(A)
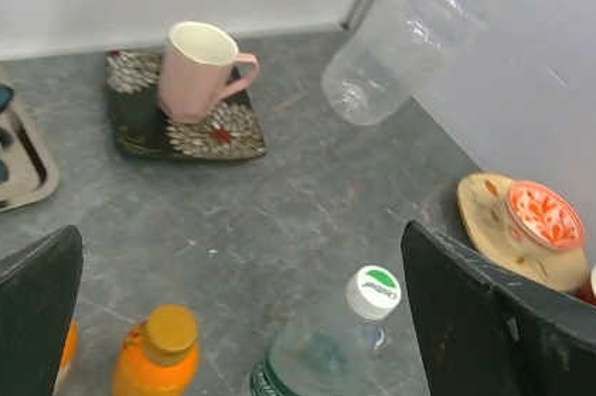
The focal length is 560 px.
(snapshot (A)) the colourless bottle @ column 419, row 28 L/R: Right.
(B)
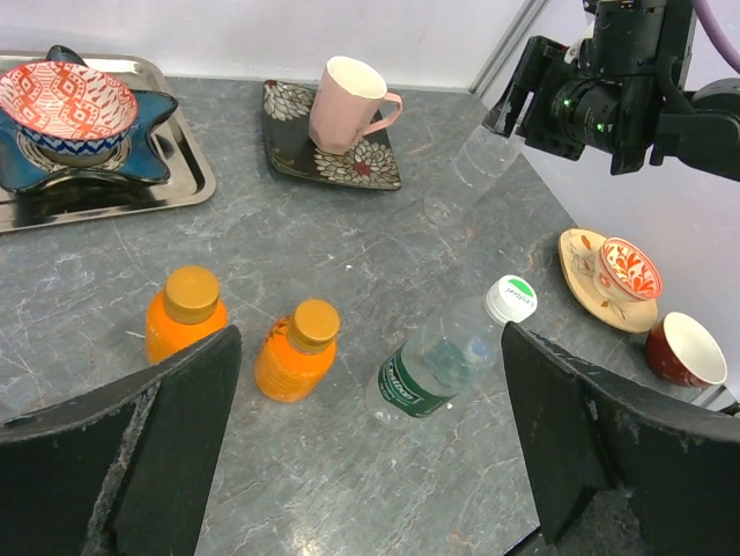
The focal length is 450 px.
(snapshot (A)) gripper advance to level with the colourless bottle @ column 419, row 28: 0.235 meters.
